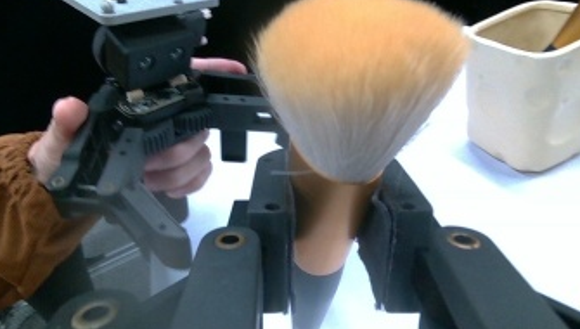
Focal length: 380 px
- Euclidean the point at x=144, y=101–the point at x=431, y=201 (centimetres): 23.5
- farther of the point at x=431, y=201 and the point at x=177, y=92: point at x=431, y=201
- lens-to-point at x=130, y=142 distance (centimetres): 18.7
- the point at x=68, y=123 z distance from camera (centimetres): 20.5
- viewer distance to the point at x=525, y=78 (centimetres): 25.5
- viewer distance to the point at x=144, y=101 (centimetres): 21.0
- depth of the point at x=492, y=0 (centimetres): 91.3
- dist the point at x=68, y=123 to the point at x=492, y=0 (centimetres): 101.6
